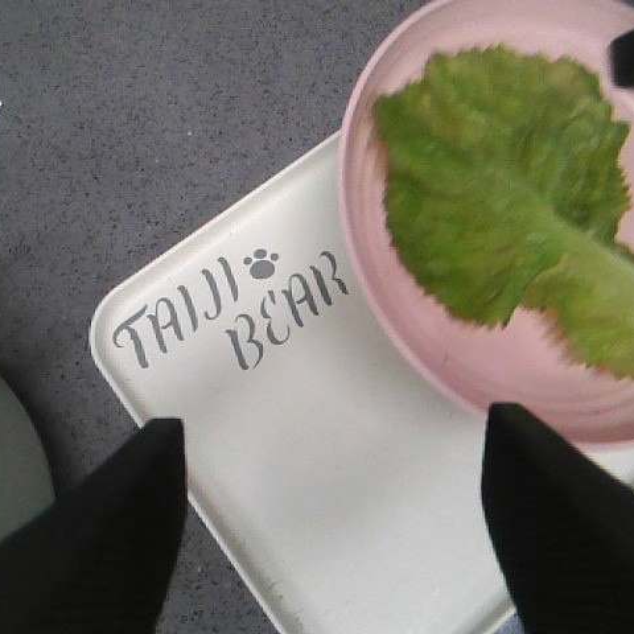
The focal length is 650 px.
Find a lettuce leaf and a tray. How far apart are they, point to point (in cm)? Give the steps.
Lettuce leaf: pixel (509, 197), depth ≈ 26.4 cm
Tray: pixel (336, 469), depth ≈ 35.2 cm
Gap across the image ≈ 15.2 cm
Depth gap = 35.2 − 26.4 = 8.8 cm
Straight-line distance = √(gap across the image² + depth gap²) = √(15.2² + 8.8²) = 17.6 cm
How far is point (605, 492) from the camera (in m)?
0.086
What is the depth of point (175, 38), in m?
0.451
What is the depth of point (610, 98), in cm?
30.8
